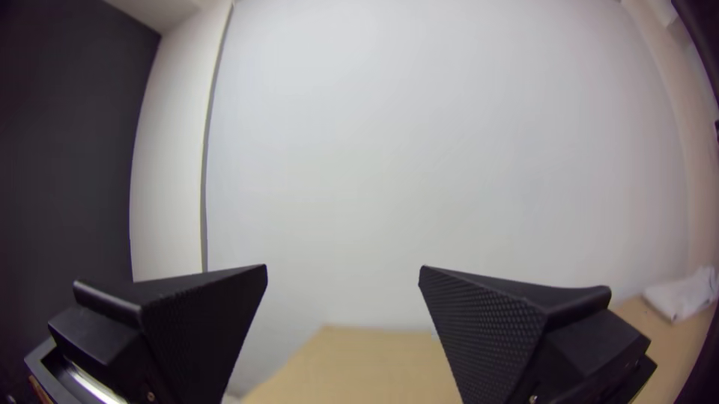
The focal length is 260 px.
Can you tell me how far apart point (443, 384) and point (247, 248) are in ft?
1.84

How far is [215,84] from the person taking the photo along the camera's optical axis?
28.65 inches

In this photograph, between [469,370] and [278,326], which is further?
[278,326]

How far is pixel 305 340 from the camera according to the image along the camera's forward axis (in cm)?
60.2

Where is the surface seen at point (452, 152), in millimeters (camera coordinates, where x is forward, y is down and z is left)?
(537, -118, -245)

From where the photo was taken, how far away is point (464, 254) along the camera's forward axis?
20.51 inches

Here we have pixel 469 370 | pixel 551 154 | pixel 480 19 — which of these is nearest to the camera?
pixel 469 370

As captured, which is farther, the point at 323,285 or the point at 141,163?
the point at 141,163

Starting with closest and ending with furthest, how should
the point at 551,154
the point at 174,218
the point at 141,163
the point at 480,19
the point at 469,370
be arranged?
the point at 469,370 < the point at 551,154 < the point at 480,19 < the point at 174,218 < the point at 141,163

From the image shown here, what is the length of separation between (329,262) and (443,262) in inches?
10.18

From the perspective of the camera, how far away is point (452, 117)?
0.54 metres

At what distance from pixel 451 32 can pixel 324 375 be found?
84.4 centimetres

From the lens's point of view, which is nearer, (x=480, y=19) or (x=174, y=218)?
(x=480, y=19)

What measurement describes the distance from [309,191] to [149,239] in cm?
69.9

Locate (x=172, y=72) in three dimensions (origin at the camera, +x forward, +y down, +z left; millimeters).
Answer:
(818, -567, 727)

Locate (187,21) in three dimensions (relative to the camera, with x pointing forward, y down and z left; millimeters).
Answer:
(850, -900, 761)

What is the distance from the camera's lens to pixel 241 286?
0.08m

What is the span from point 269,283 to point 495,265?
553 mm

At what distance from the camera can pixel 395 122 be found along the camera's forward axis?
0.57 m

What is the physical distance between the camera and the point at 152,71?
0.88 meters

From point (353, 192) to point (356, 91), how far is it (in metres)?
0.25

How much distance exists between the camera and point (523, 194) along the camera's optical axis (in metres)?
0.49

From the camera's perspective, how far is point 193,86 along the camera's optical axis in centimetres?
76.1
